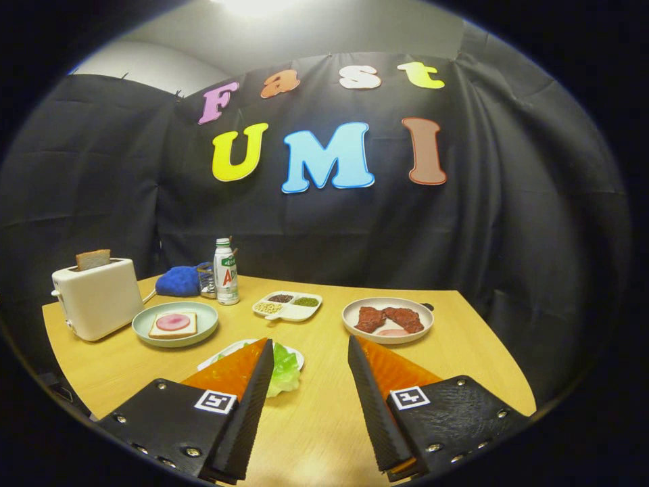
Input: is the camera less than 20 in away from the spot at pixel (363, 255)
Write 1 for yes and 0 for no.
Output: 0
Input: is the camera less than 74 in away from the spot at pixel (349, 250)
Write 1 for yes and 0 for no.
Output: 1
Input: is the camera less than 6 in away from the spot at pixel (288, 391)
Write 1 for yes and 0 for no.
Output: 0
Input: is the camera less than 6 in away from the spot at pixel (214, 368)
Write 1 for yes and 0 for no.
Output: 1
